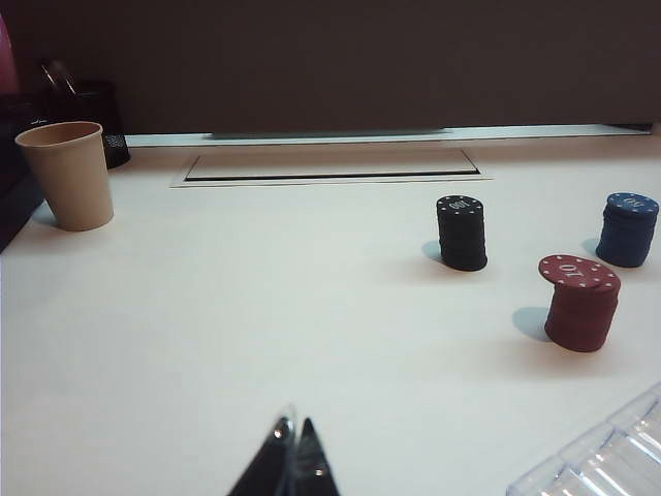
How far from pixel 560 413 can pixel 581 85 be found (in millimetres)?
553

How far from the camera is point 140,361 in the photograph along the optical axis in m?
0.321

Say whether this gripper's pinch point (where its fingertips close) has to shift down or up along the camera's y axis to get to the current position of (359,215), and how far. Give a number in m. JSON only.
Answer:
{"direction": "up", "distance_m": 0.075}

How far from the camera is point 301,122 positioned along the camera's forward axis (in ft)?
2.262

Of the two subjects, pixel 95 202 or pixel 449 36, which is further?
pixel 449 36

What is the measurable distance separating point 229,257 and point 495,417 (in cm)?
26.6

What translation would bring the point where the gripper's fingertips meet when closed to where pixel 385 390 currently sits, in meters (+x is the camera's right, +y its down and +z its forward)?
(0.038, 0.051, 0.200)

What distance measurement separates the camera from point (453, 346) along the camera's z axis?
328mm

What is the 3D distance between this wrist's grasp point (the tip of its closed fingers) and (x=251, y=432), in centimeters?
19.2

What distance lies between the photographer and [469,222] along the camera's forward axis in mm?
387

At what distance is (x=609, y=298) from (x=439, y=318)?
11.3 cm

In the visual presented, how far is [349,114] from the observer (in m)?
0.684

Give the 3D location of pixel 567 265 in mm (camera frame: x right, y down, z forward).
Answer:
(154, 11, 318)

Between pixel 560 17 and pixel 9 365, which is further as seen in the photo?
pixel 560 17

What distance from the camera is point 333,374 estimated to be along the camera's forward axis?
0.308 metres

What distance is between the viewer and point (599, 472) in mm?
244

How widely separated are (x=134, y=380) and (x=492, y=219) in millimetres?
367

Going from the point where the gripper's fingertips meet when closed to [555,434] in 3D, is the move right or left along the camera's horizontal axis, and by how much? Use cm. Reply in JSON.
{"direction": "right", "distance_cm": 13.1}

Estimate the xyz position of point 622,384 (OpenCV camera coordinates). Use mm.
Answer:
(178, 85, 296)

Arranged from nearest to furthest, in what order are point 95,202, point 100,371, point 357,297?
point 100,371 < point 357,297 < point 95,202

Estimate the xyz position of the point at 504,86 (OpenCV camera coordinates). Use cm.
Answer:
(23.3, -23.0, 66.6)

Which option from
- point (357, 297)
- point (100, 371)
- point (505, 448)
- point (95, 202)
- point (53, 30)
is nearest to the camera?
point (505, 448)

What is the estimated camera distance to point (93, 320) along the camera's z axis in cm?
36.1

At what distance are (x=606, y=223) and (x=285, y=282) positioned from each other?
0.923ft

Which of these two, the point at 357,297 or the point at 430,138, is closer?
the point at 357,297

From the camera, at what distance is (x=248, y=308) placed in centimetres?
36.9
